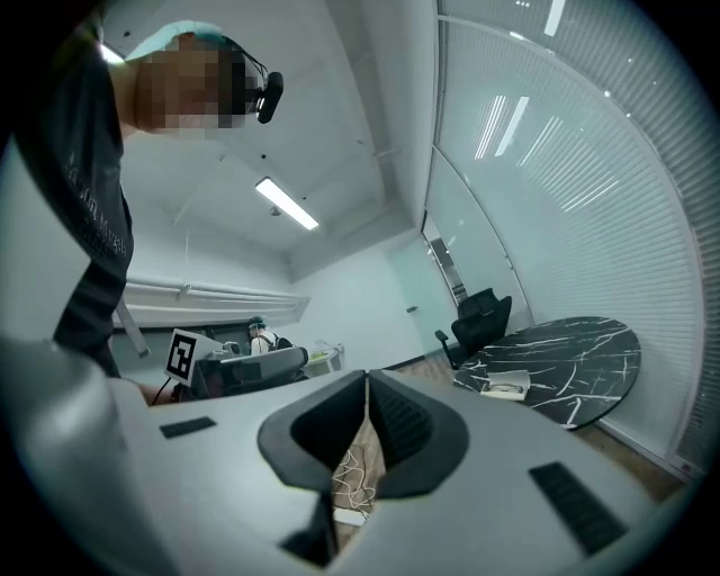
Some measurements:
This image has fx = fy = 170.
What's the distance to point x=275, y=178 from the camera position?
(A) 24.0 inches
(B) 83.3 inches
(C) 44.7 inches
B

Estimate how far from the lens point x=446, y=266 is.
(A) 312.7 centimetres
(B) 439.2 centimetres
A

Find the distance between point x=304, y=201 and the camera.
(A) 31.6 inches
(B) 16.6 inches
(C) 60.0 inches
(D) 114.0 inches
D

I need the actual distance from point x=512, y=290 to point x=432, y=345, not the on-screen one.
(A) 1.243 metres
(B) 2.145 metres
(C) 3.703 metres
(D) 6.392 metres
B

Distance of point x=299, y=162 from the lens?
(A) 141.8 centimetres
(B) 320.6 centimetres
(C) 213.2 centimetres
C

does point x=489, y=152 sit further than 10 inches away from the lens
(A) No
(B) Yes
B

